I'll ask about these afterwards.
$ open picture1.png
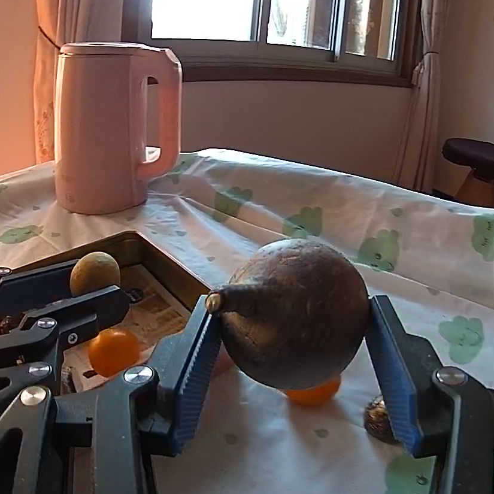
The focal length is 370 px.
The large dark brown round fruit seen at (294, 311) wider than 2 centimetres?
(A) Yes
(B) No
A
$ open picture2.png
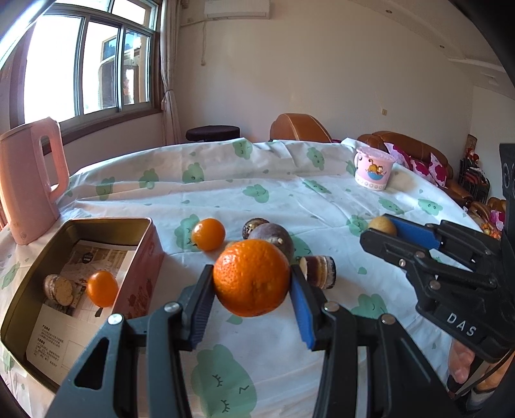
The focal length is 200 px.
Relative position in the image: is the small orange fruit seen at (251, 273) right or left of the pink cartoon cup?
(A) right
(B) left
B
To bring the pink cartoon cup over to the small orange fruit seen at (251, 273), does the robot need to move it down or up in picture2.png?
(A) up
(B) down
B
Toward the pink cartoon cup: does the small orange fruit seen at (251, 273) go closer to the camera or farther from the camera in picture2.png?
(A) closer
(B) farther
B
